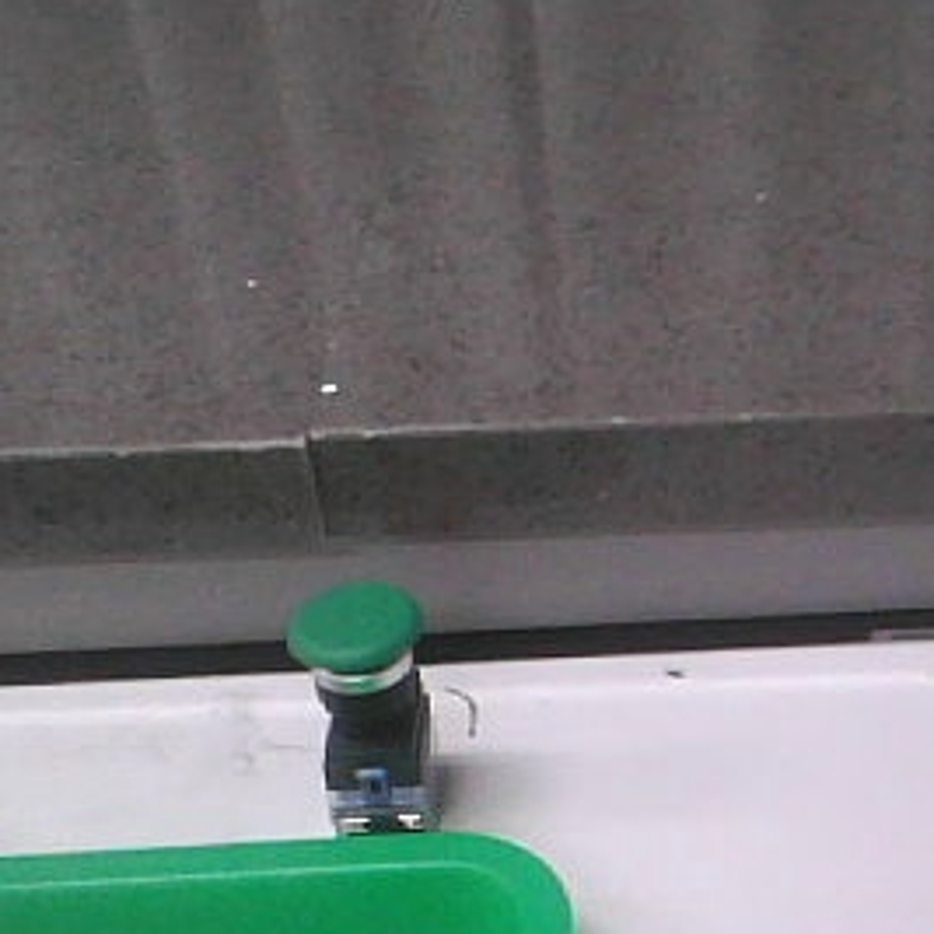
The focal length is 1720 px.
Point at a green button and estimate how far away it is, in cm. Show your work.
Pixel: (362, 624)
Edges: (292, 627), (421, 627)
Size in the image = 421 - 292 = 129 px
Real size ≈ 3.7 cm
Distance from the camera = focal length × real size / size in the image = 1720 × 3.7 / 129 = 49.3 cm
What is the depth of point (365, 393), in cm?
55.2
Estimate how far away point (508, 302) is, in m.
0.600
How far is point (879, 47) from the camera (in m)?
0.788
